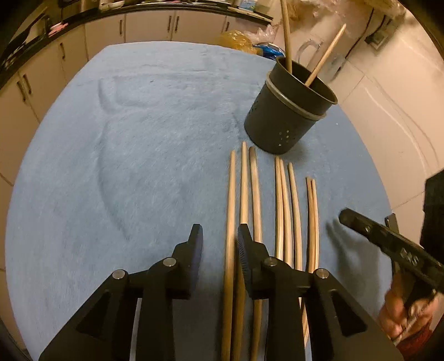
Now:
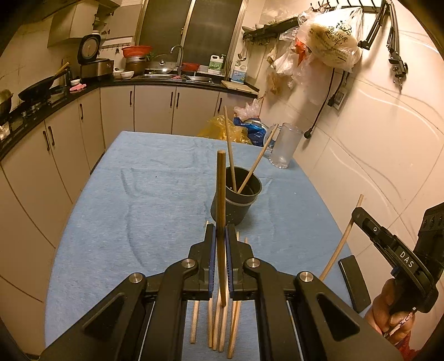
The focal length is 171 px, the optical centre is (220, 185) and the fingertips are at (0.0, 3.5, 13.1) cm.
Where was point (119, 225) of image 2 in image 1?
[85, 161]
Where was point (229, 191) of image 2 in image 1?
[296, 82]
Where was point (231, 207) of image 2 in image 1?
[292, 116]
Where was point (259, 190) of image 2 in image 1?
[334, 99]
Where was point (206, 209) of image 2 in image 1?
[237, 124]
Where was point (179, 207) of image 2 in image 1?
[192, 120]
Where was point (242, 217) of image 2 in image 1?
[295, 140]
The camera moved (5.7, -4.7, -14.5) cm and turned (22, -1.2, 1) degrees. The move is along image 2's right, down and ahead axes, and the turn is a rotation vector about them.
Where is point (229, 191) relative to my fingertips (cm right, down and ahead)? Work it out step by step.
Same point in image 1: (296, 82)
Lens distortion: too large to triangulate
Depth ~ 29.4 cm
Right of the camera = (x - centre x) * depth / focal length = (229 - 220) * 29.4 / 171 = 1.5 cm
Down from the camera = (y - centre y) * depth / focal length = (191 - 185) * 29.4 / 171 = 1.0 cm
From the fingertips = (right, down, depth) - fingertips = (1.5, 1.0, 29.4) - (0.0, 3.5, 13.1) = (1.5, -2.5, 16.3) cm
If I closed now, would that point be between the fingertips? no
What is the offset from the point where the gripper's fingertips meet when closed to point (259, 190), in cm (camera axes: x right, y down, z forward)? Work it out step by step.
Same point in image 1: (334, 99)
Lens distortion: too large to triangulate
Depth ~ 30.7 cm
Right of the camera ~ 7.2 cm
Down from the camera ~ 0.8 cm
From the fingertips = (right, down, depth) - fingertips = (7.2, 0.8, 30.7) - (0.0, 3.5, 13.1) = (7.2, -2.7, 17.6) cm
If I closed now, would that point be between the fingertips? no
